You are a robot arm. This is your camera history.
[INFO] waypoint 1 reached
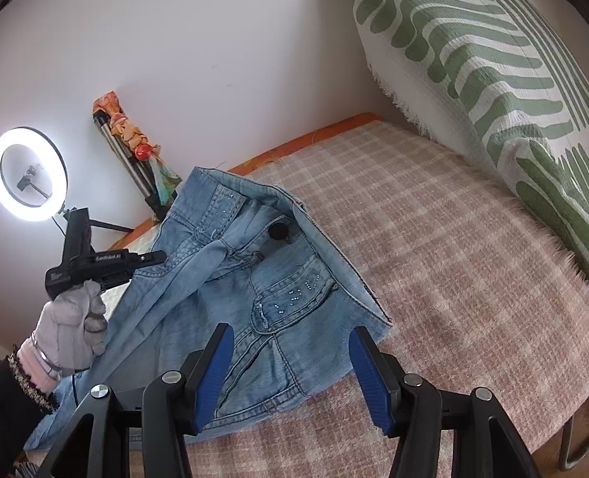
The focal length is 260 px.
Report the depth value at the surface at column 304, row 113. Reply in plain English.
53.9 cm from the camera.
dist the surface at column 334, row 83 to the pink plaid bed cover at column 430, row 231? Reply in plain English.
42.9 cm
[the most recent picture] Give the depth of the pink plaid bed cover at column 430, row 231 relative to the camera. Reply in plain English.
25.7 cm.
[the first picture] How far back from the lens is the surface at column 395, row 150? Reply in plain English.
It's 38.6 cm away.
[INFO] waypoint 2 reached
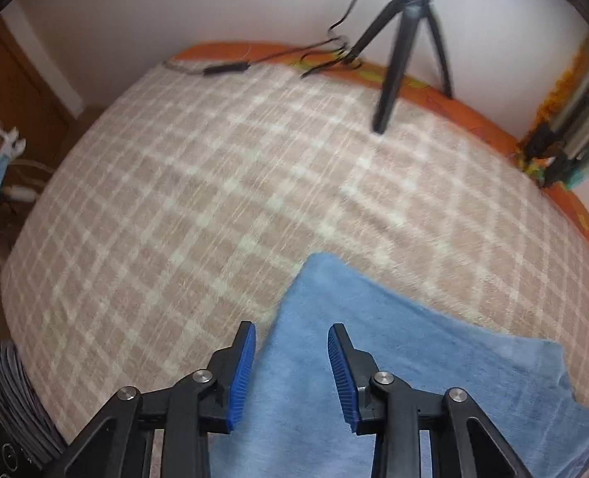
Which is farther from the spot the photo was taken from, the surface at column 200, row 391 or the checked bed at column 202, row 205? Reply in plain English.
The checked bed at column 202, row 205, by depth.
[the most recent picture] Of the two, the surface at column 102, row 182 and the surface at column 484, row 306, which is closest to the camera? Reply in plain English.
The surface at column 484, row 306 is the nearer one.
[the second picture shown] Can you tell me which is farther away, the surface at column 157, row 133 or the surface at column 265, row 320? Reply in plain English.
The surface at column 157, row 133 is further.
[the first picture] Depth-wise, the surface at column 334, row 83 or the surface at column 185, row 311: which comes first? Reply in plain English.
The surface at column 185, row 311 is the nearer one.
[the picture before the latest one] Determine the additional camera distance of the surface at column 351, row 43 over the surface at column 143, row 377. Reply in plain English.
Close to 19.6 cm.
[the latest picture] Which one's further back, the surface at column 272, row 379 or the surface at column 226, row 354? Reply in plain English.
The surface at column 272, row 379 is the more distant one.
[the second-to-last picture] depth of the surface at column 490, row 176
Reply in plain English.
Around 27.7 cm.
